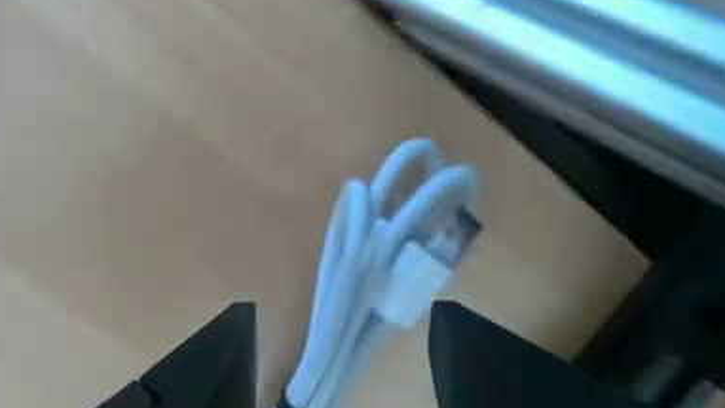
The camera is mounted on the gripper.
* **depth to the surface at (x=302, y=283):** 5.6 inches
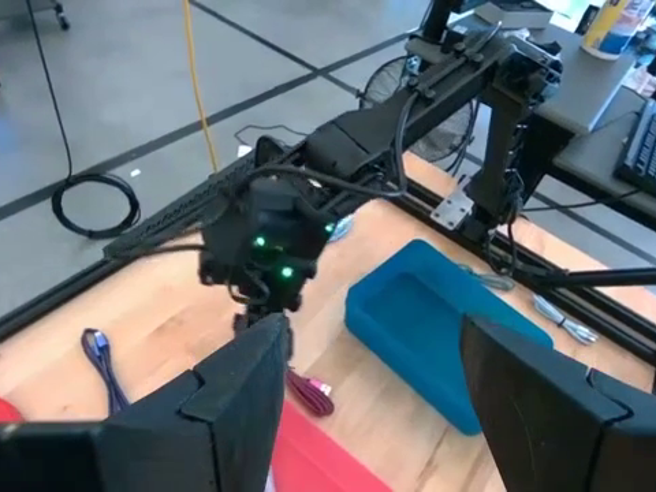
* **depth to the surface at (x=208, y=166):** 83.4 inches
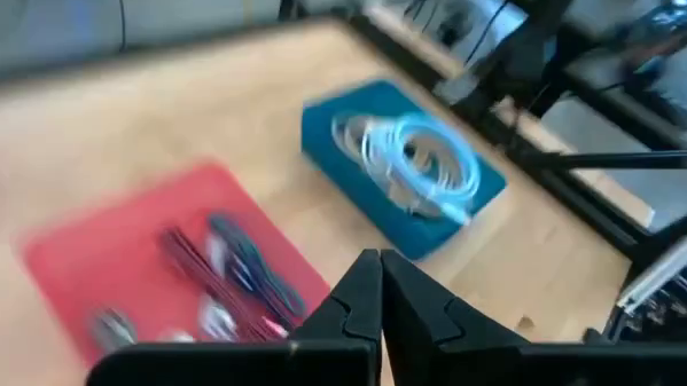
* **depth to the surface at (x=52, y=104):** 18.4 inches
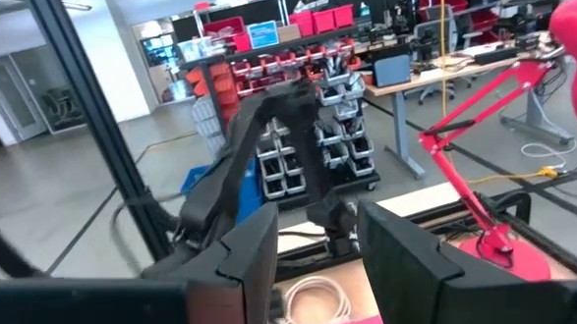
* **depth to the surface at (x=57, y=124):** 207.7 inches
